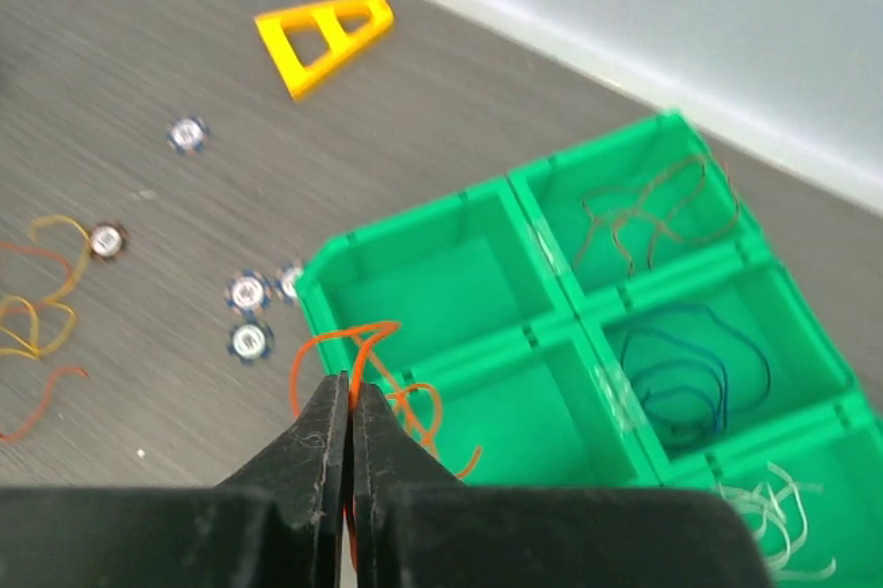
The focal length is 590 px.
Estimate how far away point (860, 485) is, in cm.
41.8
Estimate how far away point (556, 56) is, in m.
0.56
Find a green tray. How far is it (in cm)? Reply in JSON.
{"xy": [440, 269], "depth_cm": 50.3}
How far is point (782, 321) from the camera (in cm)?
43.6
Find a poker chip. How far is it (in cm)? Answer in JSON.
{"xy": [249, 287], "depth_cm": 51.5}
